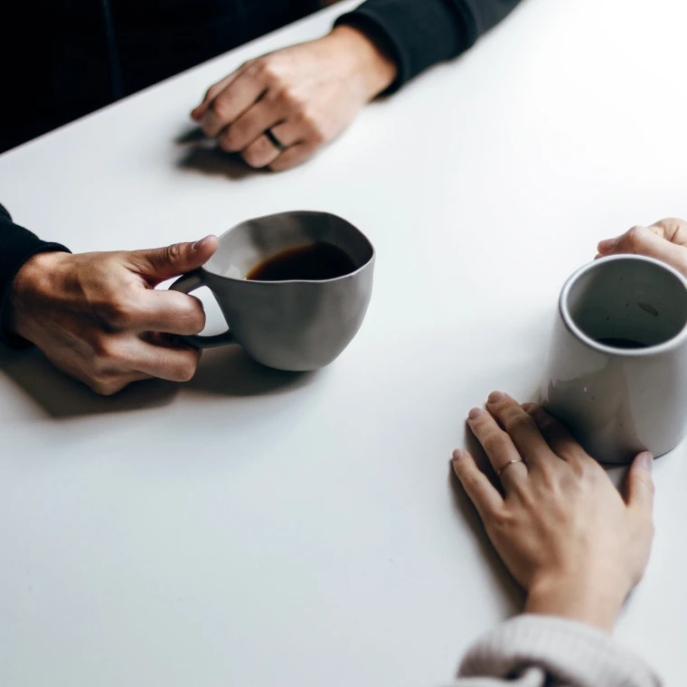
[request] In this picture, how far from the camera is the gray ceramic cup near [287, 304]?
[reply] 65.4 cm
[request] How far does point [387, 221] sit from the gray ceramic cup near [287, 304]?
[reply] 20.3 cm
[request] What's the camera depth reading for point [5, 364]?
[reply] 75.7 cm
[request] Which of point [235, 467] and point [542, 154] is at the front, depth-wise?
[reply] point [235, 467]
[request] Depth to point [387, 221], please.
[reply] 83.1 cm
